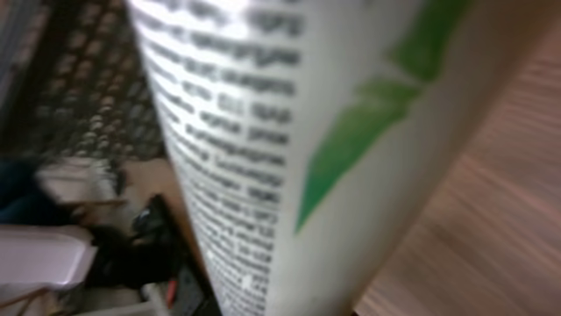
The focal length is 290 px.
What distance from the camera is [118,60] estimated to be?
0.41 meters

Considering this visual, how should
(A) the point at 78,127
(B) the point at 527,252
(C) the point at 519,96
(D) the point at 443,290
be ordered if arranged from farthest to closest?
(A) the point at 78,127, (C) the point at 519,96, (B) the point at 527,252, (D) the point at 443,290

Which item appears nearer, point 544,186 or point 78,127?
point 544,186

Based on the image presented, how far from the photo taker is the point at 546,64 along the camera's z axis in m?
0.27

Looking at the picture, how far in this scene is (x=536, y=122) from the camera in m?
0.26

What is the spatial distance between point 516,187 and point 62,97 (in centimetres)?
55.0

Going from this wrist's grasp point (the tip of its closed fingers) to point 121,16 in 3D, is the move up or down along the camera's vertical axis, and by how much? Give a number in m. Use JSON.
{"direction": "up", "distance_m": 0.221}

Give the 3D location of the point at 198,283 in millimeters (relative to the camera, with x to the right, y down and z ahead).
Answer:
(-125, 200, 446)

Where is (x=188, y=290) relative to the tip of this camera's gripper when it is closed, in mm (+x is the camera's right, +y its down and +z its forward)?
(-143, 180, 359)

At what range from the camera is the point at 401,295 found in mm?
296

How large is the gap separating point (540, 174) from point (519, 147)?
29mm

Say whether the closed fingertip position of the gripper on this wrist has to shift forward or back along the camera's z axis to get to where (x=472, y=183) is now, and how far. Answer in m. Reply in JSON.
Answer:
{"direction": "forward", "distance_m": 0.186}

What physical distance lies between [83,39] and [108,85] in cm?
7.4

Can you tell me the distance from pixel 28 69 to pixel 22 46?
0.03 metres

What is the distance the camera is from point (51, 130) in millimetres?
411

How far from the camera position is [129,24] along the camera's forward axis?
1.269 ft

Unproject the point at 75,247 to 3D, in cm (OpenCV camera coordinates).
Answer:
(-25.4, 11.3, 35.3)

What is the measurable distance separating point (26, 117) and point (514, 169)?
0.57 meters

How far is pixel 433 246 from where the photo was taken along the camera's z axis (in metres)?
0.29

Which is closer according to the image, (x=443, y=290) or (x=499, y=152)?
(x=443, y=290)

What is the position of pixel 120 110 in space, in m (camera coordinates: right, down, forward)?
(-0.258, -0.076, 0.463)

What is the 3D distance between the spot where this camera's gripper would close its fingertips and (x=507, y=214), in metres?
0.27

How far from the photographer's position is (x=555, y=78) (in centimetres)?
26.1

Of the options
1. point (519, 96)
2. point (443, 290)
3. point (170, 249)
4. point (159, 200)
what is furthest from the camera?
point (159, 200)

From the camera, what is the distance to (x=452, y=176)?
0.955ft

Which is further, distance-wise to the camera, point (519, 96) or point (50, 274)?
point (50, 274)

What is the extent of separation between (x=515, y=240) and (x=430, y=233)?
68mm
